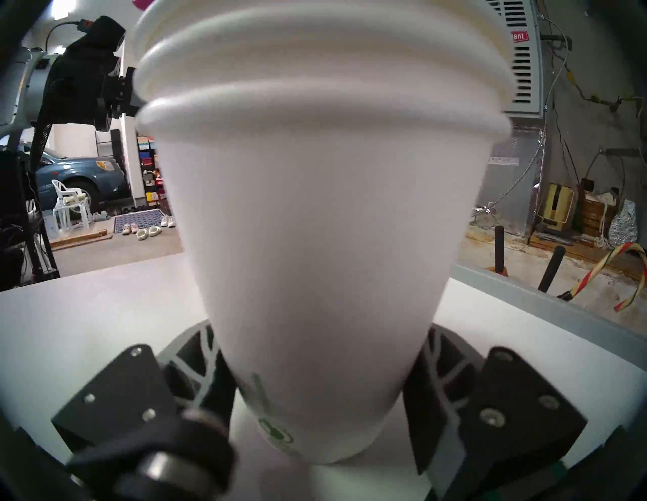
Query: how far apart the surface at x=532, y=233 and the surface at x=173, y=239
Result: 317.3 centimetres
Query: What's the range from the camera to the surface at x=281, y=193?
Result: 4.3 centimetres
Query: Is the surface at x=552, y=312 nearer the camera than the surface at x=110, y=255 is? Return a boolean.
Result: true
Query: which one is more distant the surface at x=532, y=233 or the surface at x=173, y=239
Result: the surface at x=173, y=239
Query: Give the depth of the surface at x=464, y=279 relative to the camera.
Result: 19.7 centimetres
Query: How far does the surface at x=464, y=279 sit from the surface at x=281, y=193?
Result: 20.4 centimetres
